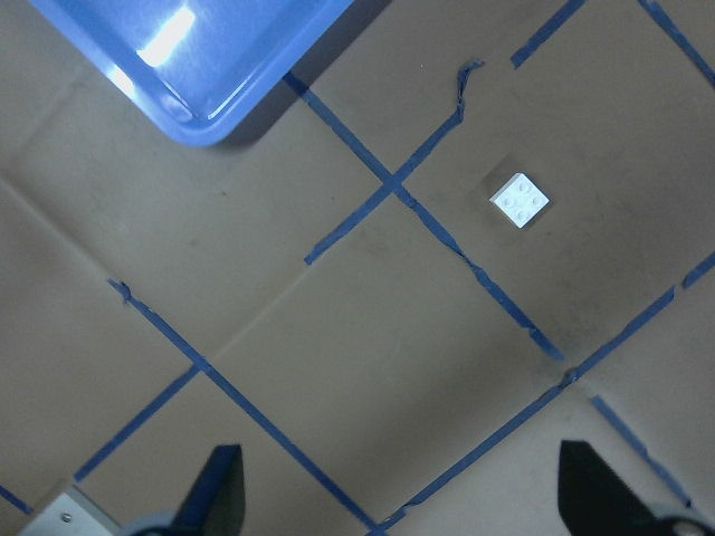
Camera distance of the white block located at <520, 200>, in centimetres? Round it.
42
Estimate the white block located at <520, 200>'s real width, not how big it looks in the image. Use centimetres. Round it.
3
